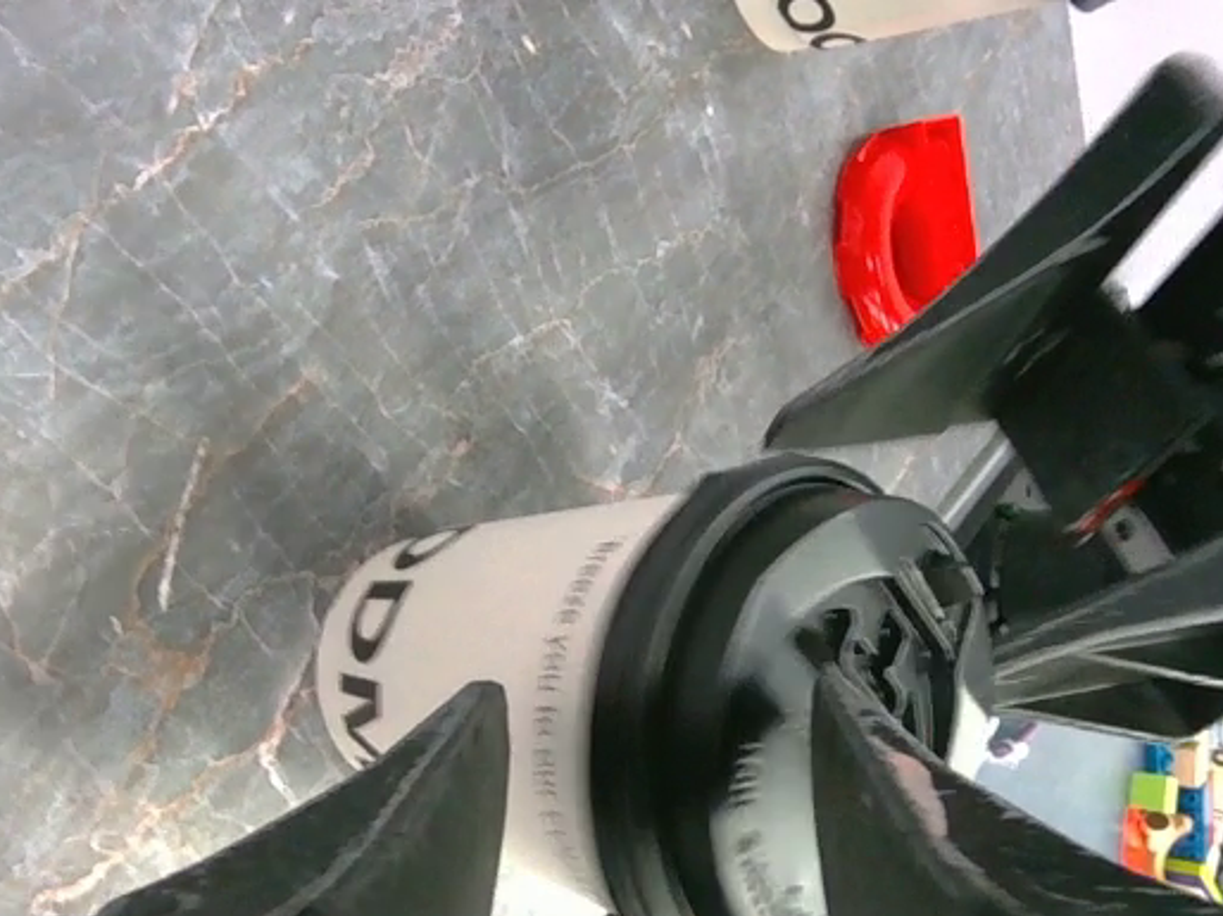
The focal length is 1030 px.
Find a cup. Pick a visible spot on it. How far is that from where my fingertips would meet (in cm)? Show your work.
Where the fingertips would meet: pixel (654, 702), depth ~ 14.9 cm
Cup: pixel (655, 612), depth ~ 14.5 cm
Forward = object depth - fingertip depth = 14.5 - 14.9 = -0.4 cm
Right of the fingertips ~ 0.0 cm
Down from the fingertips ~ -1.3 cm
Straight-line distance = sqrt(forward**2 + right**2 + down**2) = sqrt((-0.4)**2 + 0.0**2 + (-1.3)**2) = 1.4 cm
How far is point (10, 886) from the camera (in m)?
0.179
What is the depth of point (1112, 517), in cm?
25.2
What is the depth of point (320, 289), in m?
0.222
